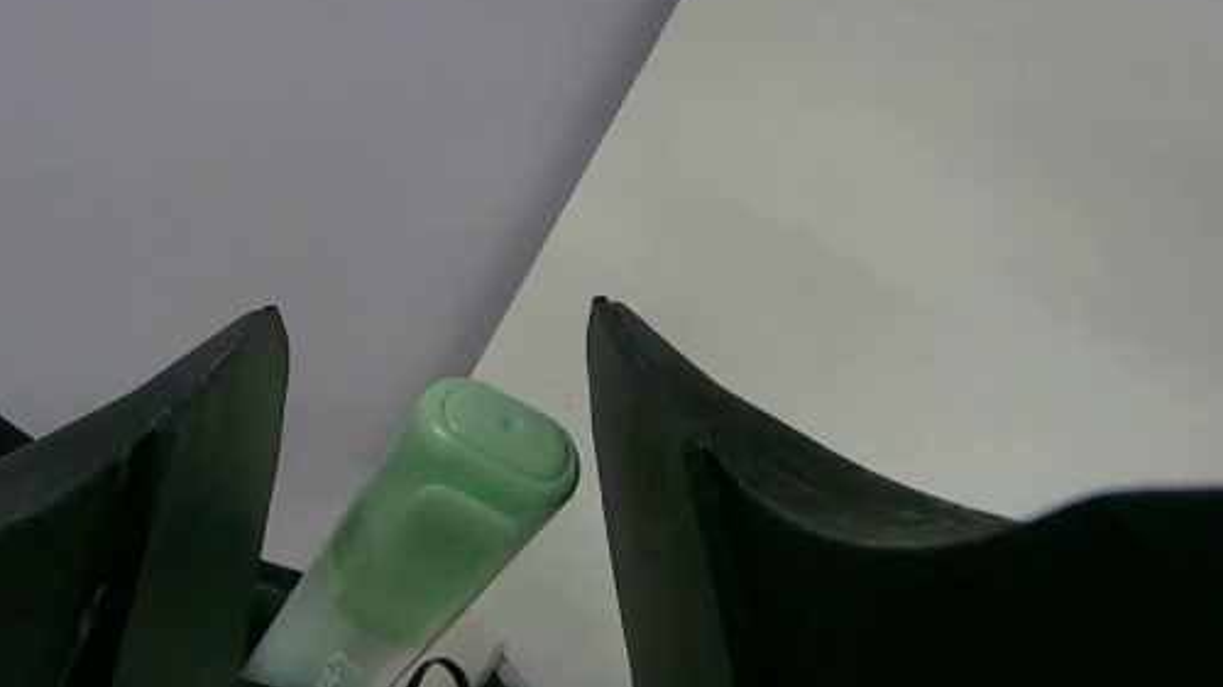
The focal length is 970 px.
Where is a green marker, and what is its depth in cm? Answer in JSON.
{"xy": [478, 468], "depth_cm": 11.8}
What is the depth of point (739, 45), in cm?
59.0
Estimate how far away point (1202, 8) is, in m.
0.386
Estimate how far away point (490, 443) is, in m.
0.119
